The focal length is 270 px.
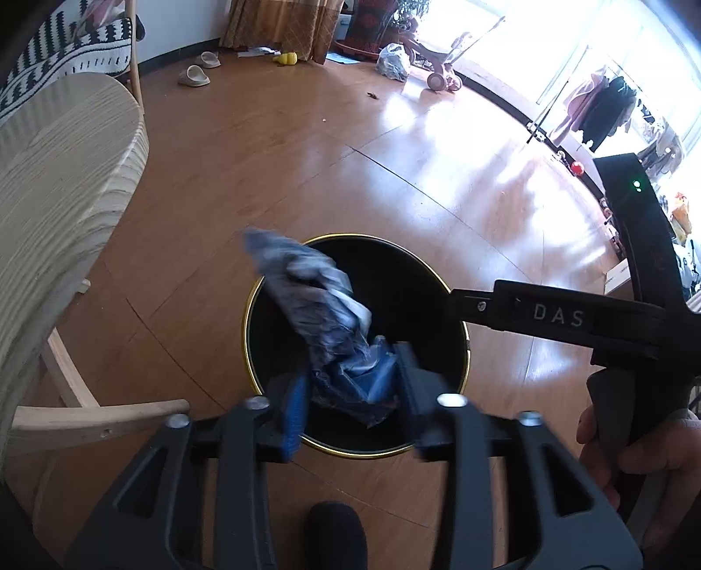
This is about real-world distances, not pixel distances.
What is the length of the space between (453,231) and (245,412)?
2.629 feet

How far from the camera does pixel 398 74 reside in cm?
139.8

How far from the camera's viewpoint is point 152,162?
599 millimetres

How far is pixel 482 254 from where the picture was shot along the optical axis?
0.760m

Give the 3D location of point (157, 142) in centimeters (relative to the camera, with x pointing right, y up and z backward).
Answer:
(-66.0, 48.5, -64.3)

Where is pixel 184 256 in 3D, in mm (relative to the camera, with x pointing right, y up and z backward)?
(-363, 61, -505)

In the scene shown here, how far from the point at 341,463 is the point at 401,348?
421mm

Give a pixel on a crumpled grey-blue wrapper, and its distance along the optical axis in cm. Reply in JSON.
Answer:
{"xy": [320, 315], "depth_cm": 10.2}

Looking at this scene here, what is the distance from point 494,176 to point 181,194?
4.099 ft

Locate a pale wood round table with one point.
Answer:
[57, 176]

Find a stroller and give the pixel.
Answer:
(438, 57)

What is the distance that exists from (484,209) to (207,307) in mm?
935

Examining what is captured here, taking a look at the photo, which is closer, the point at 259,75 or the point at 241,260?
the point at 241,260

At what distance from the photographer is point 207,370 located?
42.2 cm

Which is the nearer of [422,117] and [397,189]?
[397,189]

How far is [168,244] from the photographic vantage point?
1.660 feet

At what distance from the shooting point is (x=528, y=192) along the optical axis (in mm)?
1127

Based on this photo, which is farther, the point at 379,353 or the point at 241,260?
the point at 241,260

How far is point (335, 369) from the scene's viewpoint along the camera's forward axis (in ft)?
0.336

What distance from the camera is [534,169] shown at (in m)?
1.367
